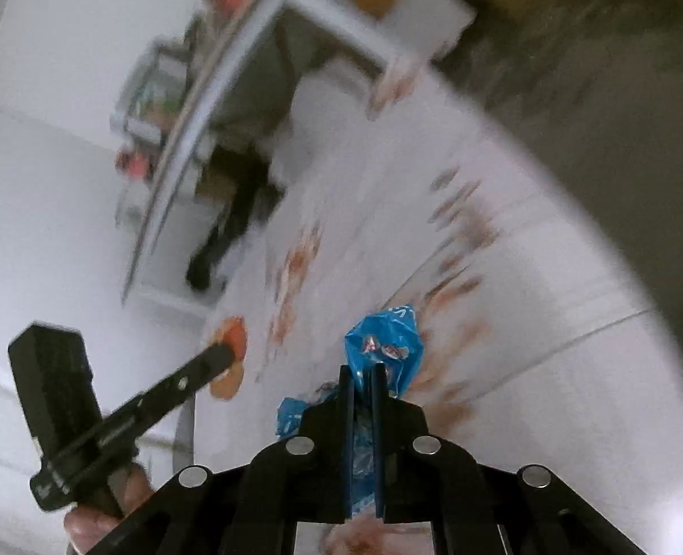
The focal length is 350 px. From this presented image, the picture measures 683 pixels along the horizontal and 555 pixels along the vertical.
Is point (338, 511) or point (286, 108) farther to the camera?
point (286, 108)

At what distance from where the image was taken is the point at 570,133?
2.147ft

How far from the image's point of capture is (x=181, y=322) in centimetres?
177.7

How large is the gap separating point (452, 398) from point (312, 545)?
16.7cm

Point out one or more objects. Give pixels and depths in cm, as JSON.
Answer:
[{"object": "blue plastic wrapper", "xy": [386, 345], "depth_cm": 12.2}]

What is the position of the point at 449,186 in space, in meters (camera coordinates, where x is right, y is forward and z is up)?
(0.076, 0.236, 0.065)

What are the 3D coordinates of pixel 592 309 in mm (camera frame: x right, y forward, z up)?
(120, 136, -15)

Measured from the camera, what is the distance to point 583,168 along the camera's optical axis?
0.604 meters

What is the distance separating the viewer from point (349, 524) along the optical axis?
189mm

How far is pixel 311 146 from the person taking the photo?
4.043ft

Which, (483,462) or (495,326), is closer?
(483,462)

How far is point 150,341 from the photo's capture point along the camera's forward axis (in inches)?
63.07

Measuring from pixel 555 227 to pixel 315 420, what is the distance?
169mm

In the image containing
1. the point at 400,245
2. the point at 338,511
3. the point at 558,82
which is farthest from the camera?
the point at 558,82

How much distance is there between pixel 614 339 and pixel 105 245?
7.083 ft

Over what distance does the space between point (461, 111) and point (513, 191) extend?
0.133m

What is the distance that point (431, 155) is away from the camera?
26.8 centimetres

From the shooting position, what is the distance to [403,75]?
1.280 feet
